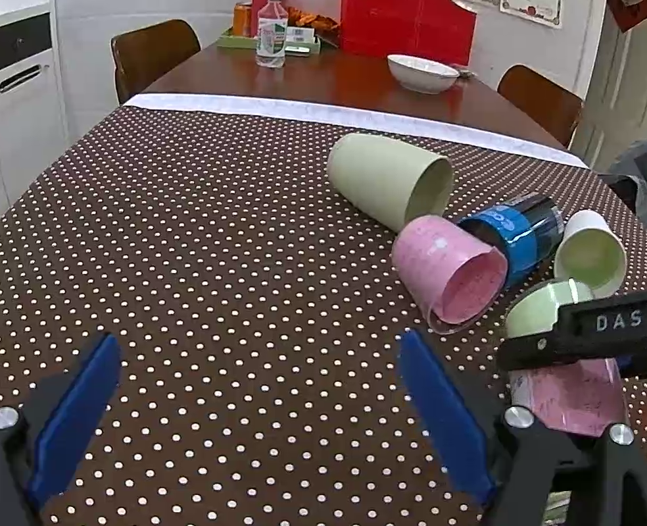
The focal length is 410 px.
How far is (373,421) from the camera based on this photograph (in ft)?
0.715

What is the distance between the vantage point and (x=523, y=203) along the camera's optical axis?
1.021 feet

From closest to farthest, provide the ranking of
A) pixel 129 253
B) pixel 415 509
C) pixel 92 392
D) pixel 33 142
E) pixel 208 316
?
1. pixel 92 392
2. pixel 415 509
3. pixel 208 316
4. pixel 129 253
5. pixel 33 142

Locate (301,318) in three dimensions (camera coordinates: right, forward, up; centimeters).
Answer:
(-1.4, 27.1, -3.8)

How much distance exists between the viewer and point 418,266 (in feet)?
0.889

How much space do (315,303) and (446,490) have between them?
0.155 m

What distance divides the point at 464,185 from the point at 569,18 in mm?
1330

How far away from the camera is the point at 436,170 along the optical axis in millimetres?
352

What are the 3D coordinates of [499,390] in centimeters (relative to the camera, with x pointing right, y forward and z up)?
(11.7, 23.9, -8.4)

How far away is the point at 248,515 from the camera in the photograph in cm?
16.5

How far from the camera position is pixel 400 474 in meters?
0.193

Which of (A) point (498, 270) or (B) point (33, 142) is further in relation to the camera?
(B) point (33, 142)

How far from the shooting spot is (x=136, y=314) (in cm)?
24.6

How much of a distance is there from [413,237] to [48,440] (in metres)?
0.255

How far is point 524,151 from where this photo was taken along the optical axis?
61.5 cm

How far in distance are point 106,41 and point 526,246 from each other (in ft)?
4.862

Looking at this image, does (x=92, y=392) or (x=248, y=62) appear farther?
(x=248, y=62)

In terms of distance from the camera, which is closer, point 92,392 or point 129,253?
point 92,392

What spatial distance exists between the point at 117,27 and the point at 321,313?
1.391m

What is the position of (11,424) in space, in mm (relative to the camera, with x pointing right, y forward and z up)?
(-61, 59, -36)

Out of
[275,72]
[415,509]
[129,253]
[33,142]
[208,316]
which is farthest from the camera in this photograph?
[33,142]

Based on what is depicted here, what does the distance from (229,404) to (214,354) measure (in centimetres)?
3.6

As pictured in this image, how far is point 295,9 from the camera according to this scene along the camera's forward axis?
43.22 inches
